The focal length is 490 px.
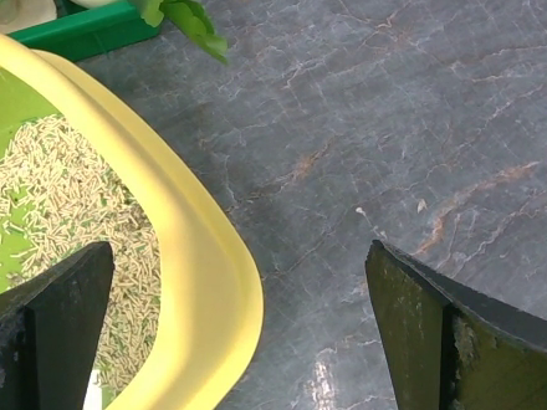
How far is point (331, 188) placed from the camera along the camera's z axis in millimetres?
388

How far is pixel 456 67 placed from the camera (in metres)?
0.417

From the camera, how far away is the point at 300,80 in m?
0.411

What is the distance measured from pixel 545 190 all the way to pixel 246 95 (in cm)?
24.9

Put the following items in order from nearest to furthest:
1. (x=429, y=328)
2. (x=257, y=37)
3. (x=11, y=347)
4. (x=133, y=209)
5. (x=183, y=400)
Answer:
1. (x=11, y=347)
2. (x=429, y=328)
3. (x=183, y=400)
4. (x=133, y=209)
5. (x=257, y=37)

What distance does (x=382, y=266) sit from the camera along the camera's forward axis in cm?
14.0

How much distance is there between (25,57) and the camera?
251mm

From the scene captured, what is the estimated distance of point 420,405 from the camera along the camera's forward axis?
0.111 meters

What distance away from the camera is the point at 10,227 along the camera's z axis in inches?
14.49

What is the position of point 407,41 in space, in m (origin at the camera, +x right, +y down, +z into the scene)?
(0.115, -0.141, 0.423)

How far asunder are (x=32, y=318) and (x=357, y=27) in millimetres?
397

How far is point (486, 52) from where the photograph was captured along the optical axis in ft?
1.384

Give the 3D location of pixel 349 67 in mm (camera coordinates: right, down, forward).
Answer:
(65, -117, 415)

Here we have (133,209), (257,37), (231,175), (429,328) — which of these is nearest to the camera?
(429,328)

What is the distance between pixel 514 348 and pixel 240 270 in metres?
0.216

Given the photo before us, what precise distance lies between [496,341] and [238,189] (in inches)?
12.38

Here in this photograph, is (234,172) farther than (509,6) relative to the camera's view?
No

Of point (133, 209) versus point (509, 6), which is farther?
point (509, 6)

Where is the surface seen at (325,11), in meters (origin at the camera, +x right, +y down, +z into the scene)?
(0.045, -0.171, 0.429)

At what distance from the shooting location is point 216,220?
0.286 meters

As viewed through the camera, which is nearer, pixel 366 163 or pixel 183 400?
pixel 183 400

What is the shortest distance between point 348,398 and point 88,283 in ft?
0.893
